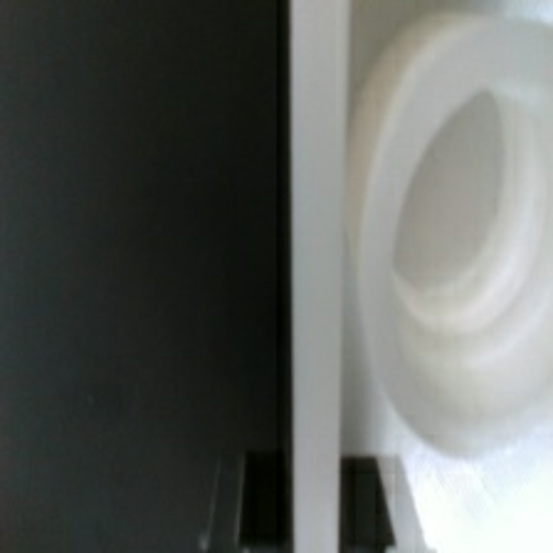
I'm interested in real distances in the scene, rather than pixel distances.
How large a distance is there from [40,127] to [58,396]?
0.119 feet

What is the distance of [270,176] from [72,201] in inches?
1.70

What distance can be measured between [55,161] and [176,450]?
0.05 meters

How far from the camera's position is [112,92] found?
8.0 cm

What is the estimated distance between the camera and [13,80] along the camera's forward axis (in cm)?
8.0

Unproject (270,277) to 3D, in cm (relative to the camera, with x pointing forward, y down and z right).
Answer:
(8.7, 0.1, -0.2)

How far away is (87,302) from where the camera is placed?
90mm

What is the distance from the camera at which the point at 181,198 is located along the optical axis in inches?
3.30

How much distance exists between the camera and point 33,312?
90mm

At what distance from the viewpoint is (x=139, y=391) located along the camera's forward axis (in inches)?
3.68

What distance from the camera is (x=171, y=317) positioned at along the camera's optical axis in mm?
89

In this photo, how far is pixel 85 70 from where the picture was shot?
0.08 metres

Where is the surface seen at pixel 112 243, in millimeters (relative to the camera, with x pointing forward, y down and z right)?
(86, -4, -37)

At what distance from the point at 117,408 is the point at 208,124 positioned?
1.80 inches

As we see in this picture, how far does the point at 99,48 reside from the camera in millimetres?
78

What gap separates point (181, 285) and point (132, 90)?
0.03 meters

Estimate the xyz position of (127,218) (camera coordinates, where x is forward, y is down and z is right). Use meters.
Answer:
(0.085, -0.007, -0.033)

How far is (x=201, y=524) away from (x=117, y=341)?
3.4 centimetres
